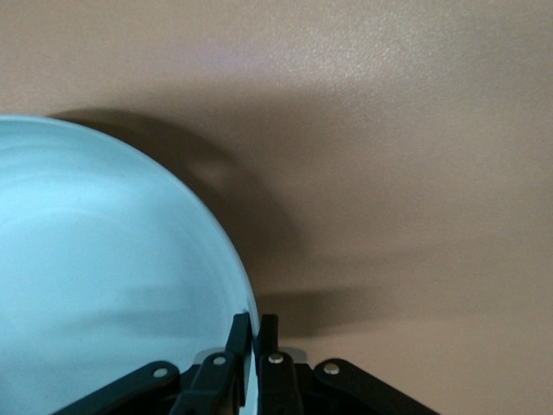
Point (156, 235) — depth?
Options: 15.7 cm | 28.7 cm
Answer:
15.7 cm
The blue plate at pixel (104, 277) — depth?
Options: 34.4 cm | 16.5 cm | 72.0 cm | 150.6 cm
Answer:
16.5 cm
Point (41, 64) — depth?
Options: 6.5 cm | 13.5 cm
Answer:
13.5 cm
Point (279, 283) — depth?
Options: 16.4 cm | 10.1 cm
Answer:
16.4 cm
Point (253, 187) — depth?
Options: 146.6 cm | 32.0 cm | 15.0 cm | 68.5 cm
Answer:
15.0 cm
Point (384, 124) — depth?
Options: 47.0 cm | 13.9 cm | 31.3 cm | 20.8 cm
Answer:
13.9 cm
Depth estimate for point (68, 376), please.
Options: 33.8 cm | 63.9 cm | 17.9 cm
Answer:
17.9 cm
distance the blue plate at pixel (104, 277) and point (384, 124)
Options: 30.7 cm | 14.9 cm
Answer:
14.9 cm
